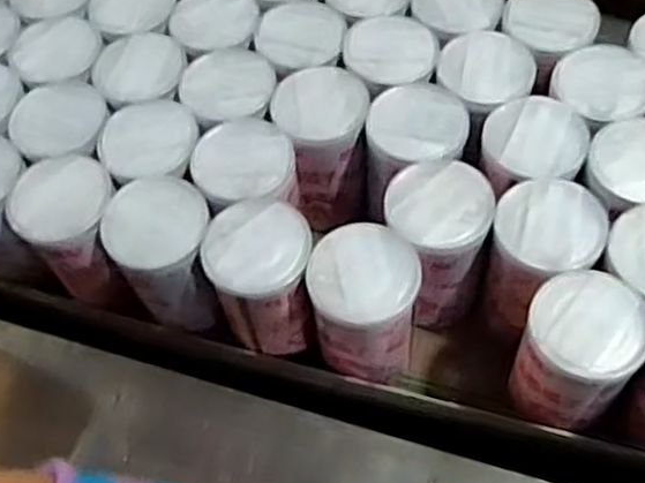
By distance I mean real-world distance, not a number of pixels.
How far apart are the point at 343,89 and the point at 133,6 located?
171 millimetres

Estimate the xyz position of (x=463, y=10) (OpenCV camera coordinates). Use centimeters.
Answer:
(9.8, -16.0, 55.5)

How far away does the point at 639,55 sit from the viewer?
530mm

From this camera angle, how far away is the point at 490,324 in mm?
530

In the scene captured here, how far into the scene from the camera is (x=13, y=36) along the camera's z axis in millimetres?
568

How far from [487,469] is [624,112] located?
0.816 feet

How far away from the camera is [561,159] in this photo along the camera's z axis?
1.614 ft

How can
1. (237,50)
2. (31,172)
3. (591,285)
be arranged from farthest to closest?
(237,50)
(31,172)
(591,285)

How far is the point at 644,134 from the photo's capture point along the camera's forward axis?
1.586ft

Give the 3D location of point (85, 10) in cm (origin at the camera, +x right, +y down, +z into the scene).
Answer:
(-17.0, -16.6, 58.1)

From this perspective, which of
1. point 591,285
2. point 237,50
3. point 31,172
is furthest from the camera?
point 237,50

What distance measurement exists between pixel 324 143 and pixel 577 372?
208mm

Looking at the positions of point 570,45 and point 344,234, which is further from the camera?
point 570,45

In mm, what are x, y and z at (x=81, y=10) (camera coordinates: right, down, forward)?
(-174, -167, 583)

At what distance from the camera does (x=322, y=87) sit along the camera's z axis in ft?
1.73

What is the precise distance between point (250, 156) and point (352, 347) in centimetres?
13.5

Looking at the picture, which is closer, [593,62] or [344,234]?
[344,234]

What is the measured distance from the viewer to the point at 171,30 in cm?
56.7

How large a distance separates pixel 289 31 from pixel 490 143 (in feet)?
0.55

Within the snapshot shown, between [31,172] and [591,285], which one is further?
[31,172]

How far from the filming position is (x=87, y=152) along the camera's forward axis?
20.15 inches

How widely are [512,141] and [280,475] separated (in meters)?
0.27

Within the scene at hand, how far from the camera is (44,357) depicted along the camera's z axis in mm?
592
